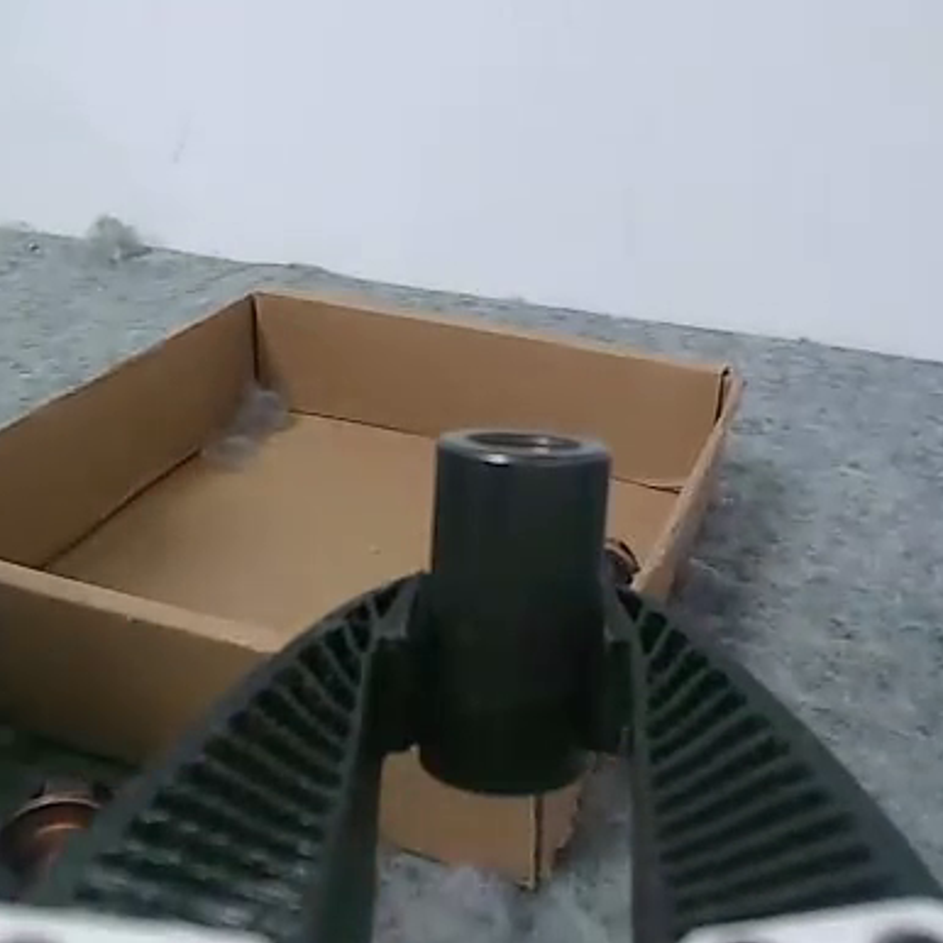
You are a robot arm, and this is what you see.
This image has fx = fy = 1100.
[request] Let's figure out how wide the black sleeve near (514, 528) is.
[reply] 18mm
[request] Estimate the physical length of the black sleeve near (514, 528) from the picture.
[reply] 36mm
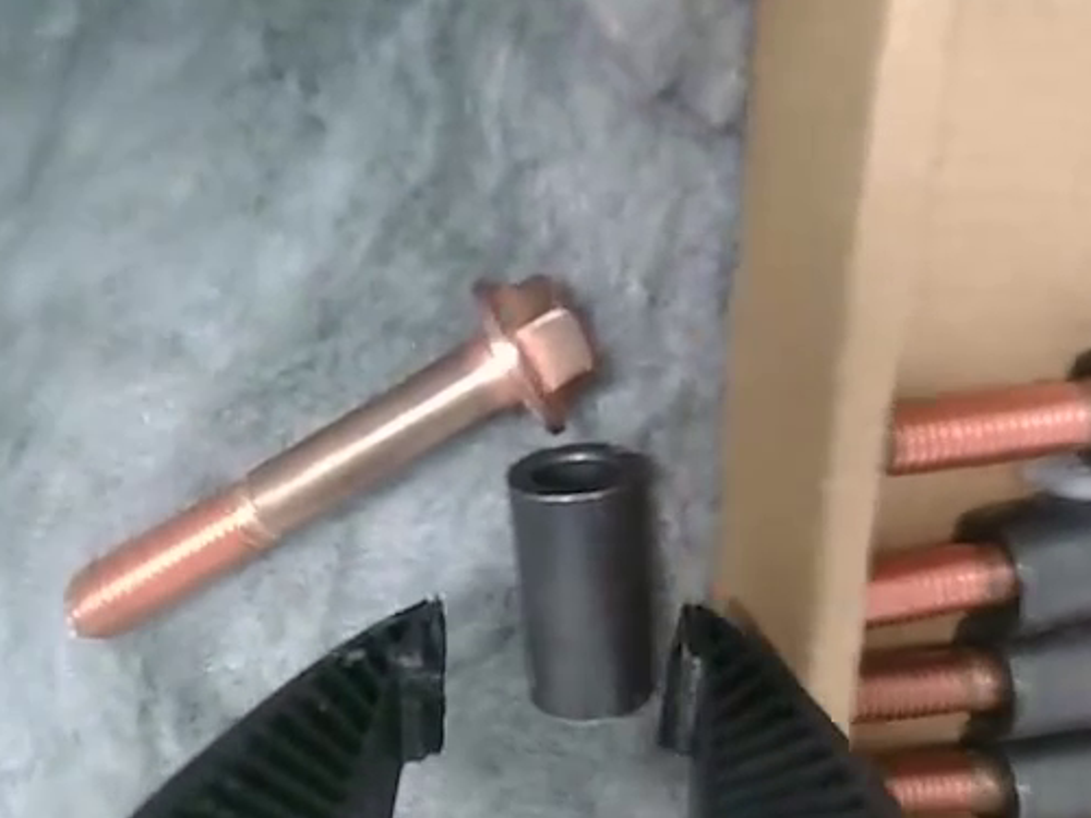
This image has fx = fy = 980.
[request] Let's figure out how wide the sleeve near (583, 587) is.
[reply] 18mm
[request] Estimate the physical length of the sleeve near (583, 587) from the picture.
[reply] 36mm
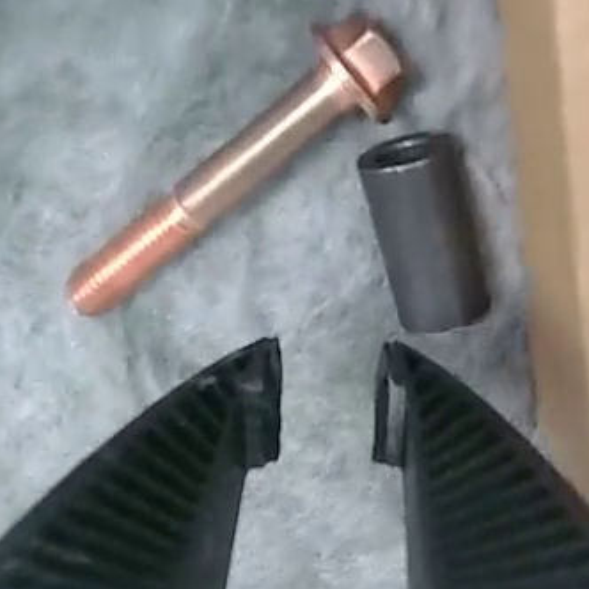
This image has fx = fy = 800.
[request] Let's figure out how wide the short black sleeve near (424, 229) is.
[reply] 18mm
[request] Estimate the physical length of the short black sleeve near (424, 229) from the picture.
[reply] 37mm
